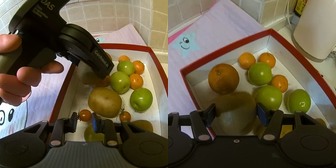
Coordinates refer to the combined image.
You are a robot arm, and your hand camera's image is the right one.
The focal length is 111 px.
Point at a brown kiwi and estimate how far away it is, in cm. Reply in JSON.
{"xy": [236, 112], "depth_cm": 11.9}
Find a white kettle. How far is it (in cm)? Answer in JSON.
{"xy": [324, 23], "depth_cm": 20.3}
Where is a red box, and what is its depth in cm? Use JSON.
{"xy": [224, 49], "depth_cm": 20.3}
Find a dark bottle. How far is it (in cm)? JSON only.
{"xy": [302, 1], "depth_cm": 30.4}
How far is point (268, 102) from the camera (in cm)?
17.9
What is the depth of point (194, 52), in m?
0.269
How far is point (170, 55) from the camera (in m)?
0.259
